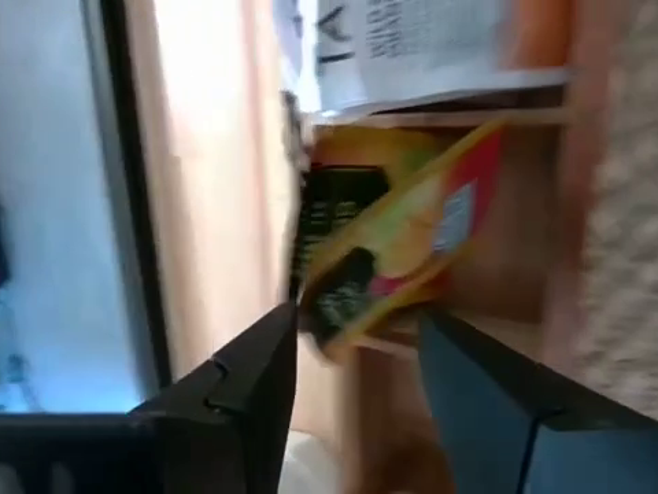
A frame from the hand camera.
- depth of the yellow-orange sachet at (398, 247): 124 millimetres
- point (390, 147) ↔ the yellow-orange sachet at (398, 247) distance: 28 millimetres
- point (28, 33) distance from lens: 1783 millimetres
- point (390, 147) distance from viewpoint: 125 millimetres
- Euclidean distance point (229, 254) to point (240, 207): 30 millimetres
